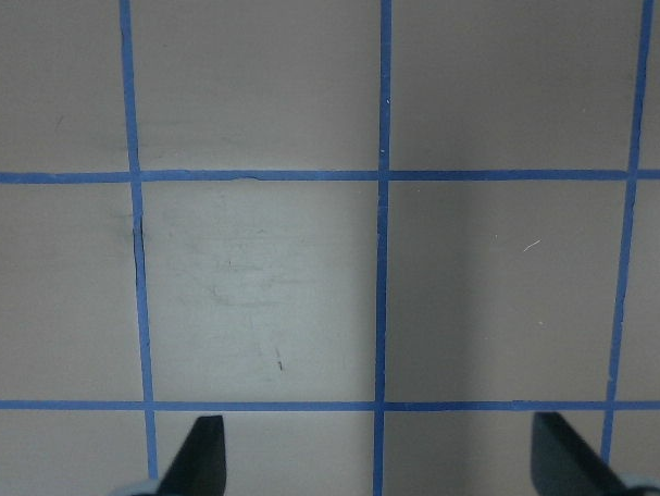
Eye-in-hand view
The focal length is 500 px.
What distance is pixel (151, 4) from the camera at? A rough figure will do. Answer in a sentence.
The distance from the camera to pixel (151, 4) comes out to 463 millimeters.
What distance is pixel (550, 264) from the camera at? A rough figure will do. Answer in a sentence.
The distance from the camera to pixel (550, 264) comes out to 496 millimeters.
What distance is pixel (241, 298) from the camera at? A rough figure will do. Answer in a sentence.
The distance from the camera to pixel (241, 298) comes out to 508 millimeters.
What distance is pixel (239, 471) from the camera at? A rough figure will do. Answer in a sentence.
The distance from the camera to pixel (239, 471) comes out to 539 millimeters.
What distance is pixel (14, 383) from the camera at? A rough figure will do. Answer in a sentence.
The distance from the camera to pixel (14, 383) comes out to 527 millimeters.
